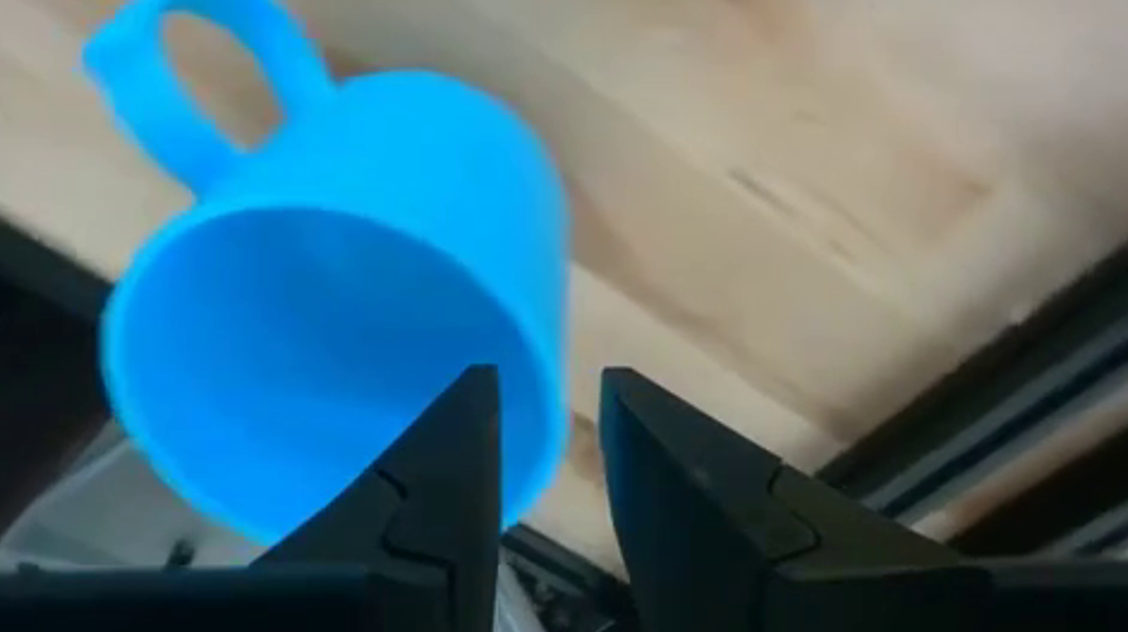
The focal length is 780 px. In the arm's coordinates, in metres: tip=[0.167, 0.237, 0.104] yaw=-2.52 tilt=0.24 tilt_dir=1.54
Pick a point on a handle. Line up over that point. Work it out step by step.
Handle: at (171, 128)
Spot straight below the gripper: (600, 115)
Error right in the picture ≈ -0.075 m
Error up in the picture ≈ 0.022 m
Picture right, in the arm's axes = (cos(yaw), sin(yaw)) = (cos(-2.52), sin(-2.52)) = (-0.813, -0.582)
Picture up, in the arm's axes = (-sin(yaw), cos(yaw)) = (0.582, -0.813)
Move = error right * picture right + error up * picture up = -0.075 * (-0.813, -0.582) + 0.022 * (0.582, -0.813) = (0.074, 0.026) m
Target = tip + move = (0.167, 0.237) + (0.074, 0.026) = (0.241, 0.263) m
Distance to move = sqrt(0.074^2 + 0.026^2) = 0.078 m
Lined up before the move (within 0.02 m)? 0.078 >= 0.02, so no
